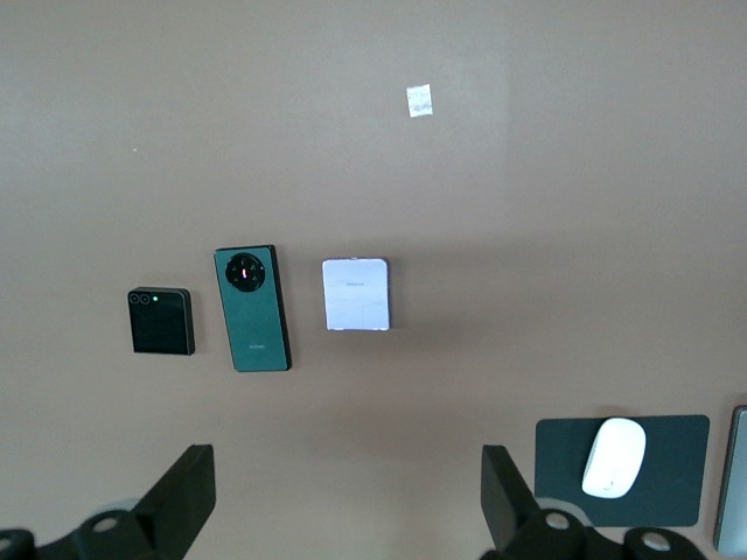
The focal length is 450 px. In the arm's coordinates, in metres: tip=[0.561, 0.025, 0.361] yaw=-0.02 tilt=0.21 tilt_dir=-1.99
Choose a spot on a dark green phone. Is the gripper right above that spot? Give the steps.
Dark green phone: pixel (248, 268)
Spot straight below the gripper: (394, 247)
Offset right in the image ≈ -0.170 m
Offset up in the image ≈ -0.020 m
Image right, in the arm's axes = (cos(yaw), sin(yaw)) = (cos(-0.02), sin(-0.02)) = (1.000, -0.020)
Image up, in the arm's axes = (-sin(yaw), cos(yaw)) = (0.020, 1.000)
Move = offset right × image right + offset up × image up = -0.170 × (1.000, -0.020) + (-0.020) × (0.020, 1.000) = (-0.170, -0.017) m
New position = tip + move = (0.561, 0.025) + (-0.170, -0.017) = (0.391, 0.008) m
Distance to move = √((-0.170)² + (-0.017)²) = 0.171 m
Lined up (within 0.02 m)? 0.171 ≥ 0.02, so no
